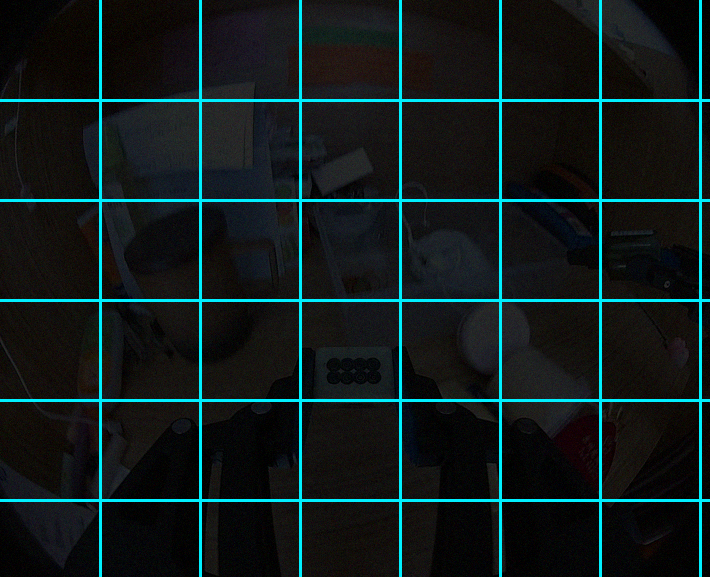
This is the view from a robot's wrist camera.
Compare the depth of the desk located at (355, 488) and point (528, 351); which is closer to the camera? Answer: Measured from the camera, the closer of the desk located at (355, 488) and point (528, 351) is the desk located at (355, 488).
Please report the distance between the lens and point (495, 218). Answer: The estimated depth of point (495, 218) from the camera is 344 mm.
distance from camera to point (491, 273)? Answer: The z-distance from the camera to point (491, 273) is 201 mm.
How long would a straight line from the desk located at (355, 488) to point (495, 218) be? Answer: Taking depth into account, the desk located at (355, 488) and point (495, 218) are 365 mm apart.
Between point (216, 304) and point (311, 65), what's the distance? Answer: Between point (216, 304) and point (311, 65), the distance is 322 mm.
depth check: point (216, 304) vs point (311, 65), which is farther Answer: Comparing point (216, 304) with point (311, 65), the object at greater depth is point (311, 65).
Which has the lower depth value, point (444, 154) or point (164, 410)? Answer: Of point (444, 154) and point (164, 410), the one in front from the camera's view is point (164, 410).
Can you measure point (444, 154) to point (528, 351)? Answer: The real-world distance between point (444, 154) and point (528, 351) is approximately 354 mm.
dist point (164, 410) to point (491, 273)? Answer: The estimated distance from point (491, 273) to point (164, 410) is 299 mm.
